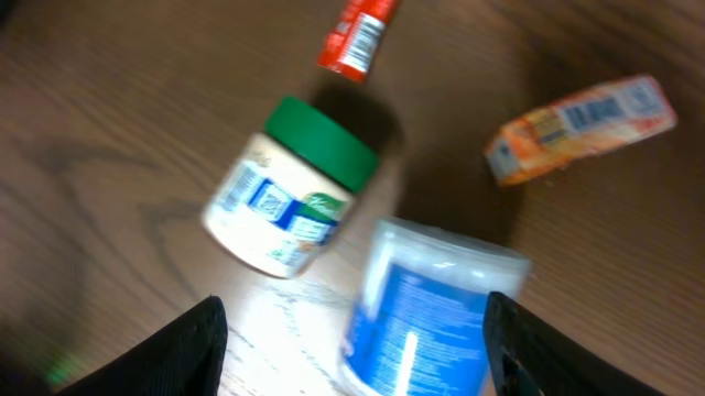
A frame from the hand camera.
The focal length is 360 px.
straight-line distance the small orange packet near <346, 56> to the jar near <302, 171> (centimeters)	10
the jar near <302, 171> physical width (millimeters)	62
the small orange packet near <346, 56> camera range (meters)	0.23
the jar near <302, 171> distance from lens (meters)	0.17
